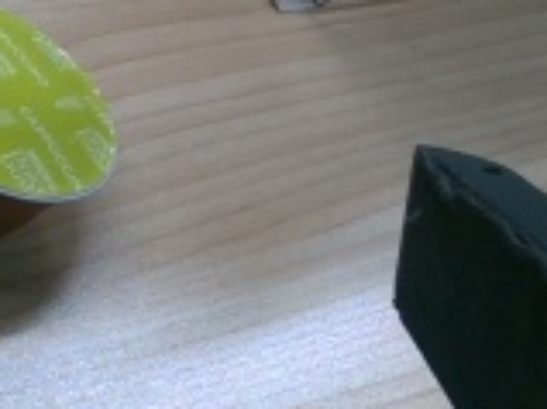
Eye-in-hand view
1. Distance of pixel (x=359, y=359) from the lens?
Its depth is about 17.3cm.
2. Work out whether pixel (x=510, y=91) or pixel (x=331, y=170) is the more distant one.
Pixel (x=510, y=91) is the farther one.
3. How far away does pixel (x=180, y=348) sit from the point where this was shot?
I'd estimate 15.9cm.
4. What distance is pixel (x=259, y=97) from the camera at?
Somewhere near 21.0cm.
5. depth from camera for pixel (x=87, y=245)
16.5cm or so.
6. How far does the camera sit from pixel (x=404, y=393)?
It's roughly 17.3cm from the lens.
